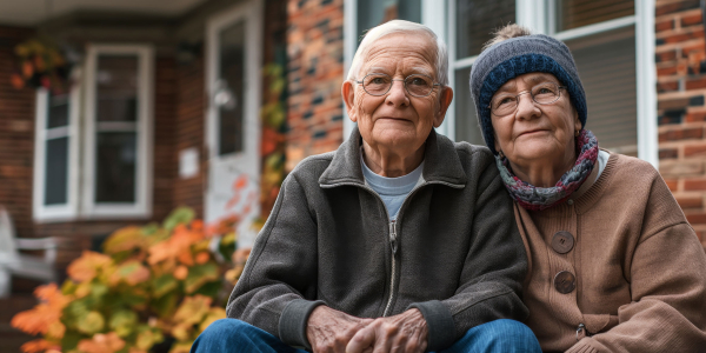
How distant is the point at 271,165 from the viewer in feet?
16.8

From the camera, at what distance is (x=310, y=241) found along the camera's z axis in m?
2.06

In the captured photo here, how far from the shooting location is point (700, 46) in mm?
2828

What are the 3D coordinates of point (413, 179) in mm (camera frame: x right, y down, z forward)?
(196, 10, 2154)

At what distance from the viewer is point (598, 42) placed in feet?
10.5

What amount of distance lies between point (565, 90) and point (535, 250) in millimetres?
489

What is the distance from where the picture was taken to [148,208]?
27.8 ft

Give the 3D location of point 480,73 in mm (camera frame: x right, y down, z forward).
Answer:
(396, -320, 2068)

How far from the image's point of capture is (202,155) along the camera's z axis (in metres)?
7.79

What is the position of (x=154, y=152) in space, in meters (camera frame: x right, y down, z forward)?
(-2.53, -0.31, 8.52)

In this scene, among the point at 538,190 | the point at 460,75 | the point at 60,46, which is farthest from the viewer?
the point at 60,46

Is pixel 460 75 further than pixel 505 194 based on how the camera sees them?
Yes

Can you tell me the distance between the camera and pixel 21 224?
8922 mm

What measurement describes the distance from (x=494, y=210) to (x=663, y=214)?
0.47m

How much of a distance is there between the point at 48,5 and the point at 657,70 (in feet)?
25.3

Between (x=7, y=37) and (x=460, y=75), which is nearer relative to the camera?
(x=460, y=75)

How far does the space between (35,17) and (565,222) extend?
8.72 meters

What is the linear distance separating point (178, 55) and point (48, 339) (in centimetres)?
481

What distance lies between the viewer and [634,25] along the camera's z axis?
10.1ft

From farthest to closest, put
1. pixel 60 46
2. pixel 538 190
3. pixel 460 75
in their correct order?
pixel 60 46
pixel 460 75
pixel 538 190

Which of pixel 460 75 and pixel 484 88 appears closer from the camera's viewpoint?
pixel 484 88

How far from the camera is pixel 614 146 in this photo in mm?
3146

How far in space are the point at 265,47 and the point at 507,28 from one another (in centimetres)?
493
